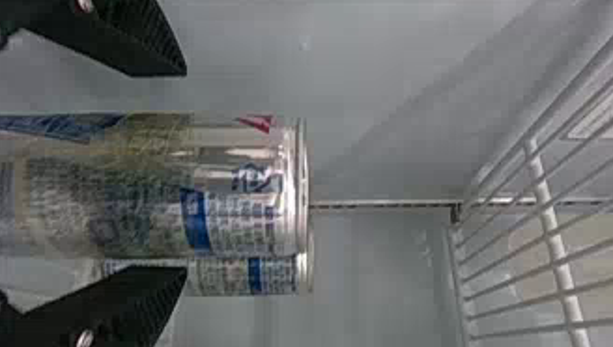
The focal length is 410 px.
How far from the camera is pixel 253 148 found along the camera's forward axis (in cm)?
13.4

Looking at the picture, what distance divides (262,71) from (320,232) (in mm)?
247

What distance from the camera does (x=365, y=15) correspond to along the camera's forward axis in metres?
0.182

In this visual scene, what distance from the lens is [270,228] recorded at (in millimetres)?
131

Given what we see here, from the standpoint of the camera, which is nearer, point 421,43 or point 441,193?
point 421,43

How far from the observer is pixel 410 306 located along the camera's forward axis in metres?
0.404

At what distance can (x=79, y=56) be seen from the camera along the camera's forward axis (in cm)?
21.2

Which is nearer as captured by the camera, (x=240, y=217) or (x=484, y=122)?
(x=240, y=217)

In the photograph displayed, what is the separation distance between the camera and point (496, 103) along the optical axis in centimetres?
24.8

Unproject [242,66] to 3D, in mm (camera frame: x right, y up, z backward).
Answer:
(-34, 57, -218)

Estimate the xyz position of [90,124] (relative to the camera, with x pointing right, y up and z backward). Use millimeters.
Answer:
(-73, 17, -140)

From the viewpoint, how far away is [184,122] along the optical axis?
14.1 cm

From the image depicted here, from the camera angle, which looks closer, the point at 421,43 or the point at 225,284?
the point at 421,43

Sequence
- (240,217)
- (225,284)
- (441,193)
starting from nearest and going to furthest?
1. (240,217)
2. (225,284)
3. (441,193)

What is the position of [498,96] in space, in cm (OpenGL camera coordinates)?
(11.6, 4.7, -23.9)

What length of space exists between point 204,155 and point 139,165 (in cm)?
2.0

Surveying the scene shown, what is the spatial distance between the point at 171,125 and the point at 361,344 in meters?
0.328

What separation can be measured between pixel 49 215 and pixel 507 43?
20.8cm

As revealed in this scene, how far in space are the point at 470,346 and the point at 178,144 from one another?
33.9cm

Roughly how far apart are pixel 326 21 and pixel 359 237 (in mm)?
285

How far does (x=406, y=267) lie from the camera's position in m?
0.418

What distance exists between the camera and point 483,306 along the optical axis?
0.368 meters

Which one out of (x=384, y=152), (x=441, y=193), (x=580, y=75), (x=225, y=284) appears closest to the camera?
(x=580, y=75)
